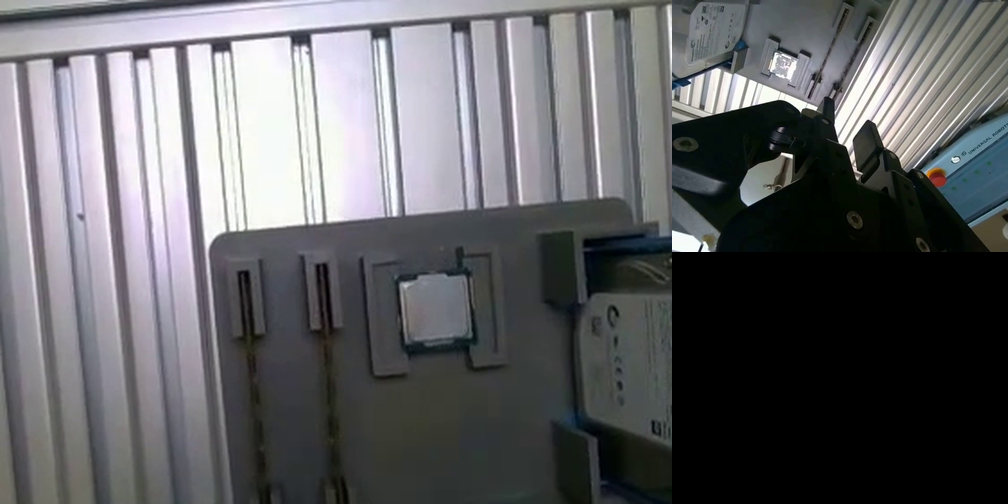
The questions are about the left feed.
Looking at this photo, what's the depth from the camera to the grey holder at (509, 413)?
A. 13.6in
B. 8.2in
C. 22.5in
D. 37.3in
A.

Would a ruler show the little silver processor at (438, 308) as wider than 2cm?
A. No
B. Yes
B.

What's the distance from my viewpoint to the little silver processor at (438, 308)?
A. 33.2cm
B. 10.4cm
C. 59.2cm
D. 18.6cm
A.

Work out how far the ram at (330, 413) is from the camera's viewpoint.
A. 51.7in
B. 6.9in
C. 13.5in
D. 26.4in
C.

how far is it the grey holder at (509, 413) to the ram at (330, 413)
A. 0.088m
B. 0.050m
A.

